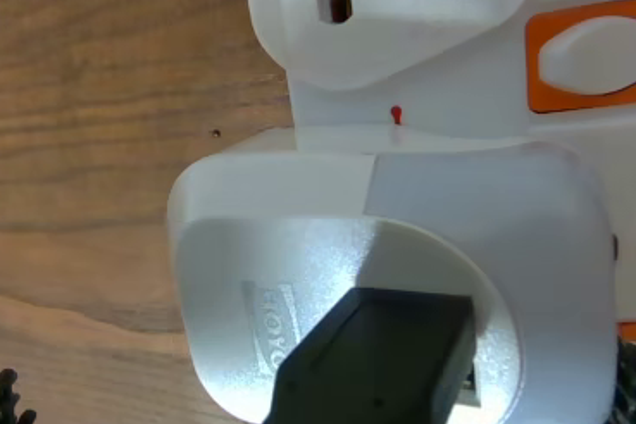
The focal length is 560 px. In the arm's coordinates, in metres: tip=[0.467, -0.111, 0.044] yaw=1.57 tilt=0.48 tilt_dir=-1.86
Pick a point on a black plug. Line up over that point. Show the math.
Black plug: pixel (371, 376)
Going straight down, the gripper lands at: (271, 400)
Offset right in the image: about 0.023 m
Offset up in the image: about 0.027 m
Image right, in the arm's axes = (cos(yaw), sin(yaw)) = (cos(1.57), sin(1.57)) = (0.001, 1.000)
Image up, in the arm's axes = (-sin(yaw), cos(yaw)) = (-1.000, 0.001)
Move = offset right * image right + offset up * image up = 0.023 * (0.001, 1.000) + 0.027 * (-1.000, 0.001) = (-0.027, 0.023) m
New position = tip + move = (0.467, -0.111) + (-0.027, 0.023) = (0.440, -0.088) m
Length of the move = sqrt((-0.027)^2 + 0.023^2) = 0.035 m
Lined up before moving (within 0.02 m)? 0.035 >= 0.02, so no
